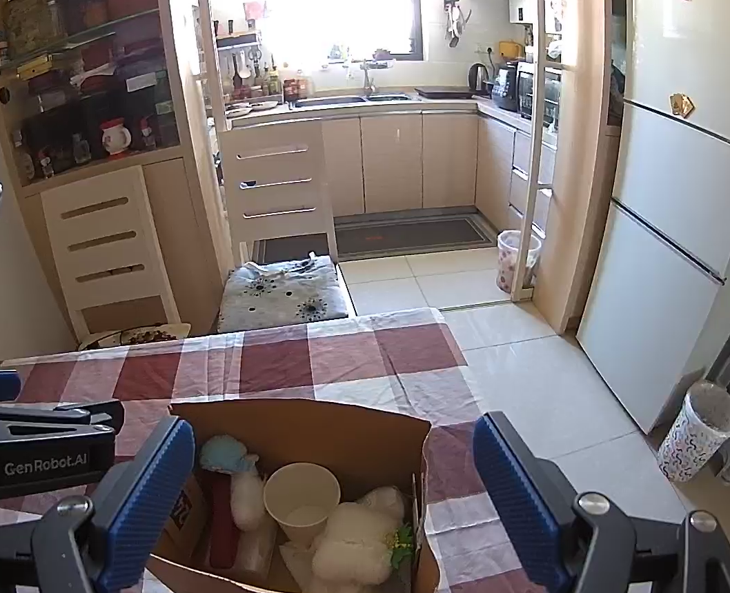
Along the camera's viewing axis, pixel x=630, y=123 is 1.125 m out.
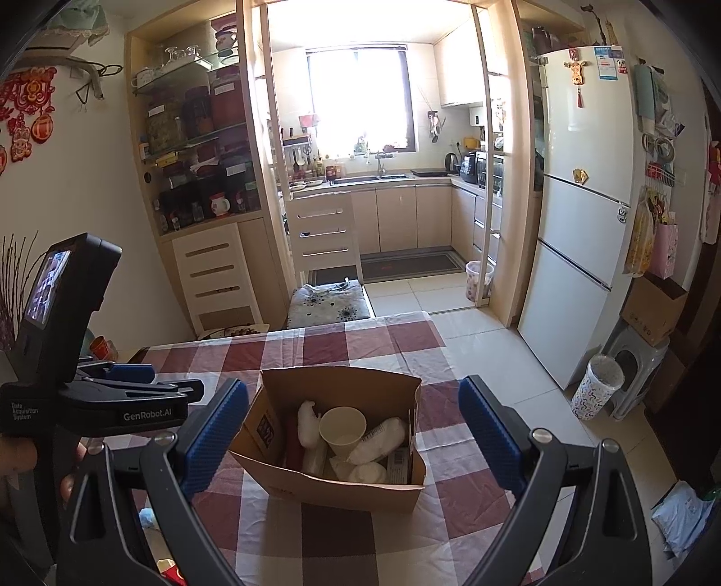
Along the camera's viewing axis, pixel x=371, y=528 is 0.298 m out.
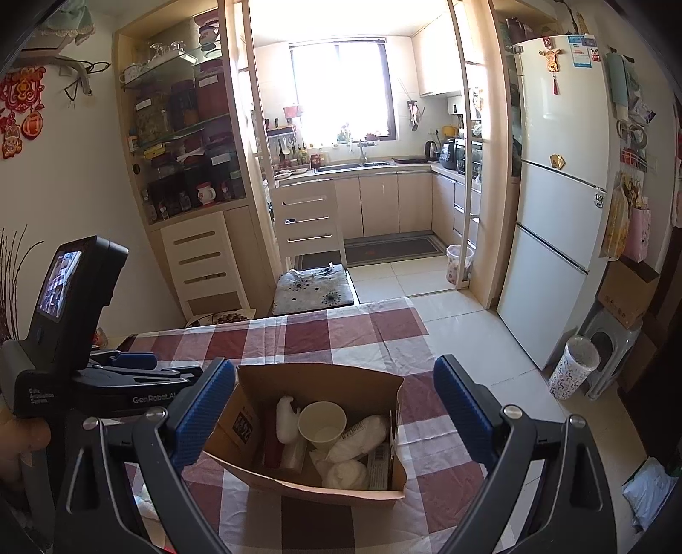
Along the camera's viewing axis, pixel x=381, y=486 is 0.277 m out.
